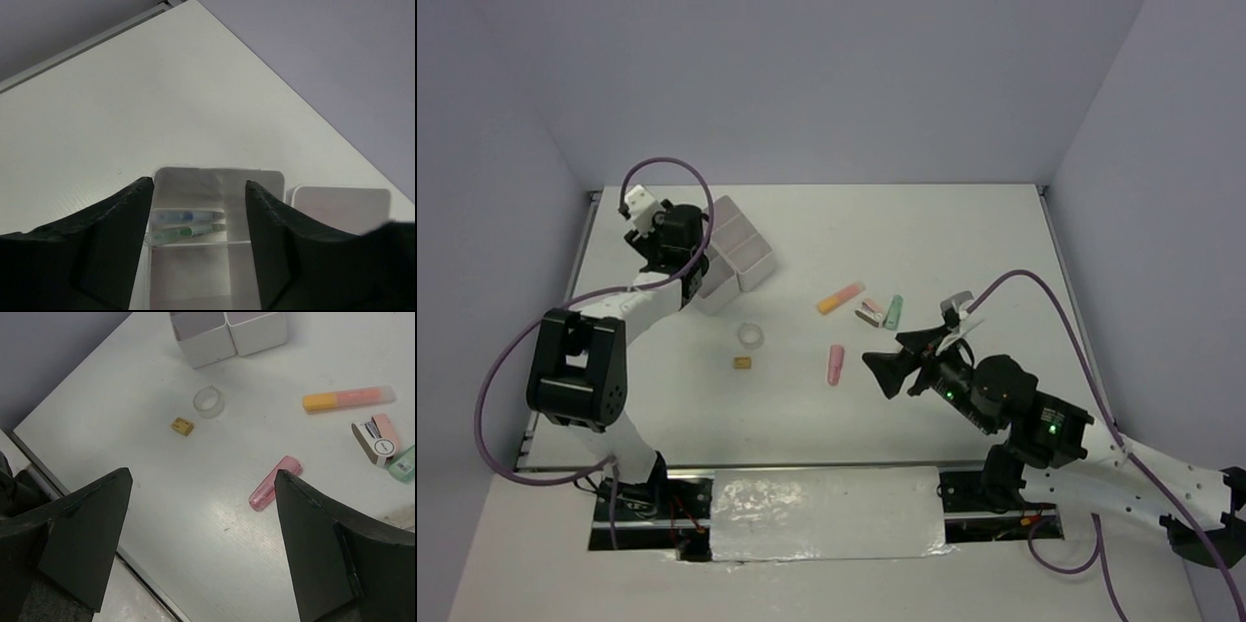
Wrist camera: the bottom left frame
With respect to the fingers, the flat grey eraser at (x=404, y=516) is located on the right.
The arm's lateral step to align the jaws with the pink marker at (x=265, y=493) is 0.073 m to the right.
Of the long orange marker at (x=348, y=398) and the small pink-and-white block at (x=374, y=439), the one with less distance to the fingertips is the small pink-and-white block.
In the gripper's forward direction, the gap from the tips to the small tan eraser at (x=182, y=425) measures 0.255 m.
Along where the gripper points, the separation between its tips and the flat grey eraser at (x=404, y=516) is 0.064 m.
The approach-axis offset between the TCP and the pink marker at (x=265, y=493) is 0.117 m.
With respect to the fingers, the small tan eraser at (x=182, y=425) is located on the left.
